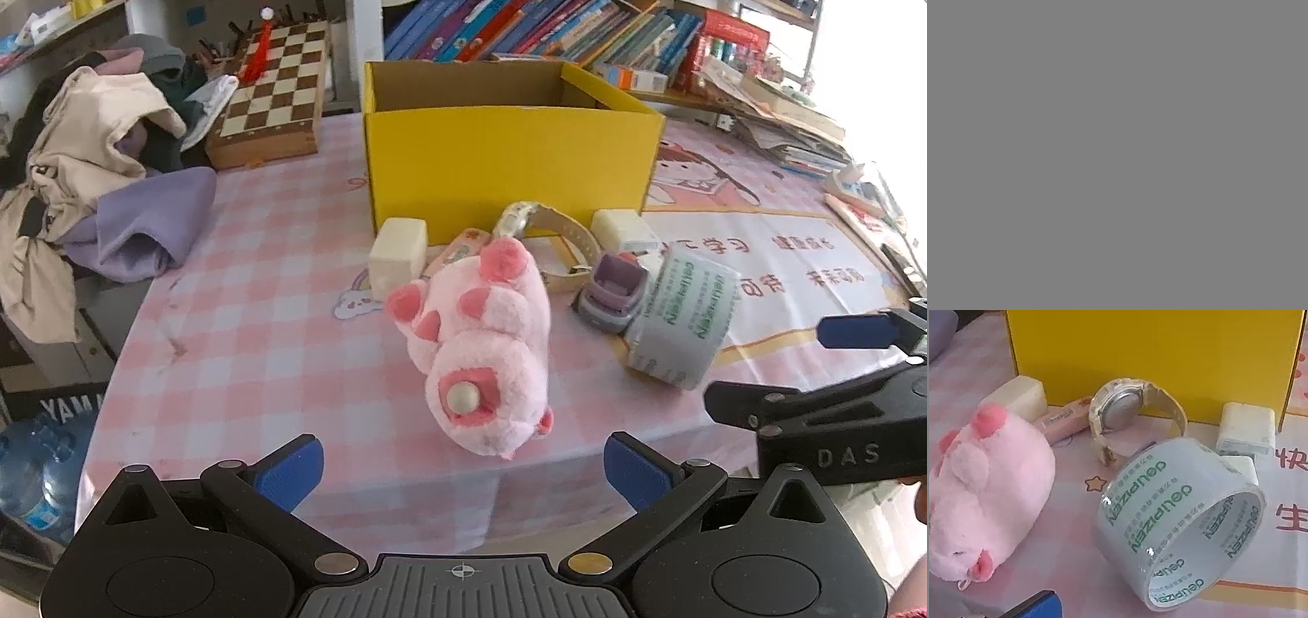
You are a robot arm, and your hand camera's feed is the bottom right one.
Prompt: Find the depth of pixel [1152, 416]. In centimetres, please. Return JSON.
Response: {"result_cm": 35.1}

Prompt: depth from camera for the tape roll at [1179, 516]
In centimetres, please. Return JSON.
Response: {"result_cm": 16.7}

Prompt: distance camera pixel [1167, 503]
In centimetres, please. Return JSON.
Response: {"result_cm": 17.3}

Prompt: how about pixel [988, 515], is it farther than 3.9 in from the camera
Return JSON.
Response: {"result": true}

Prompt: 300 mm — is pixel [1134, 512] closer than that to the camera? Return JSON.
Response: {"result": true}

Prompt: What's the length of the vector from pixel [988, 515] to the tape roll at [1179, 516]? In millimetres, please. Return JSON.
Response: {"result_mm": 110}

